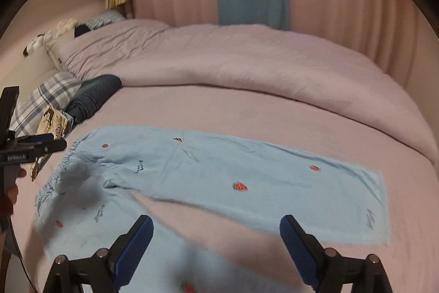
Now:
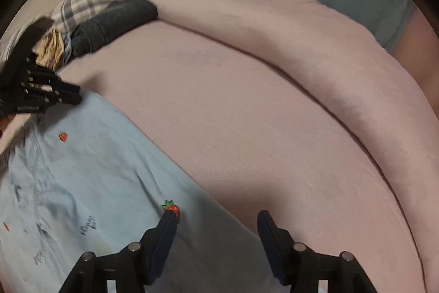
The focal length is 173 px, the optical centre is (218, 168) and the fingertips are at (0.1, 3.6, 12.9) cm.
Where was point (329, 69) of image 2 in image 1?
[226, 68]
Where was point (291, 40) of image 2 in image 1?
[202, 65]
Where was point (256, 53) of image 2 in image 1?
[189, 82]
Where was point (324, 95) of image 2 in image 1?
[229, 82]
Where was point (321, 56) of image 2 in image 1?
[220, 64]
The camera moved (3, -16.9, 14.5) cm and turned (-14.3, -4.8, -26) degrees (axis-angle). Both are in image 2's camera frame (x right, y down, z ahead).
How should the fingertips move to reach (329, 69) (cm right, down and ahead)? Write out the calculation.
Match in image 1: (226, 68)
Lens distortion: too large to triangulate
Depth by eye ≈ 17.5 cm
Right of the camera ≈ 15.6 cm
Down from the camera ≈ -14.1 cm
From the fingertips = (right, down, depth) − fingertips = (15.6, -14.1, 17.5) − (0.1, 3.6, 12.9) = (15.5, -17.7, 4.6) cm
Between the fingers? no
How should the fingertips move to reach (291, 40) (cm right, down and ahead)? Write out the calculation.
Match in image 1: (202, 65)
Lens distortion: too large to triangulate
Depth by eye ≈ 18.8 cm
Right of the camera ≈ 11.0 cm
Down from the camera ≈ -19.2 cm
From the fingertips = (right, down, depth) − fingertips = (11.0, -19.2, 18.8) − (0.1, 3.6, 12.9) = (10.9, -22.8, 5.9) cm
Between the fingers? no
